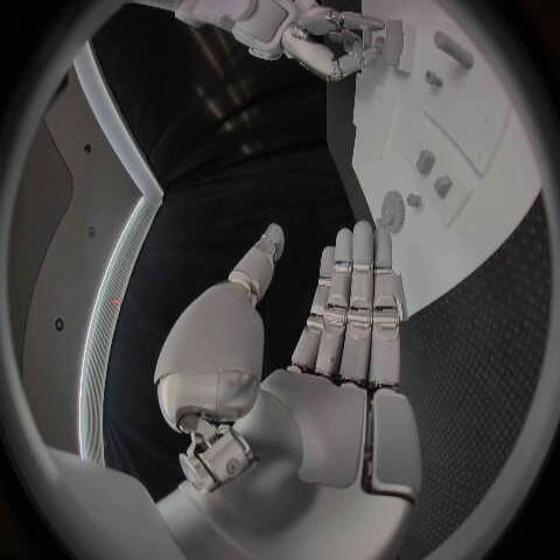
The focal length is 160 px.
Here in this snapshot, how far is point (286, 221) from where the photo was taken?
1.06 metres

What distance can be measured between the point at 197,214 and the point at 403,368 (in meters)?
1.67

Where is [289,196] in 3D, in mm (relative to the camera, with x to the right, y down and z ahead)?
(63, -506, 1140)

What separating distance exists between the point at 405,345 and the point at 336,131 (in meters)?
0.66

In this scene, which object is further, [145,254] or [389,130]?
[145,254]

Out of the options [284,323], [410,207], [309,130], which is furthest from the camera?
[309,130]

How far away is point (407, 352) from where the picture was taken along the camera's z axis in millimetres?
239

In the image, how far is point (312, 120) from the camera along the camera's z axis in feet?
3.50

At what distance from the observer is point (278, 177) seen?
125.9cm

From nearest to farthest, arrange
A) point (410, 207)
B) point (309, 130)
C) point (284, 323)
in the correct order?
point (410, 207) → point (284, 323) → point (309, 130)

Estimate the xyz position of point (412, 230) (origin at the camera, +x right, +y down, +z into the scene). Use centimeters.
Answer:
(21.3, -6.4, 20.1)

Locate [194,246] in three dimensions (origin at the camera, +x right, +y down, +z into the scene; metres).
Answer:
(-0.723, -0.220, 1.185)

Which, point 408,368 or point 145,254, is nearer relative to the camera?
point 408,368

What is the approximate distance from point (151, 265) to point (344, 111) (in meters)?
1.80

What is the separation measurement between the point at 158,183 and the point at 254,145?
142.8 cm

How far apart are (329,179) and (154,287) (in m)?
1.66

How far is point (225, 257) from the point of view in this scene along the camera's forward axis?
3.468ft

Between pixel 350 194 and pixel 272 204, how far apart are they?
2.451 ft

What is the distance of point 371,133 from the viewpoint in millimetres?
266

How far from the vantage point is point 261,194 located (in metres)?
1.23

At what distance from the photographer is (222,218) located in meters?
1.23

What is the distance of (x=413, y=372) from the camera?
21.2 cm

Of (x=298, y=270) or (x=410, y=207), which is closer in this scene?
(x=410, y=207)
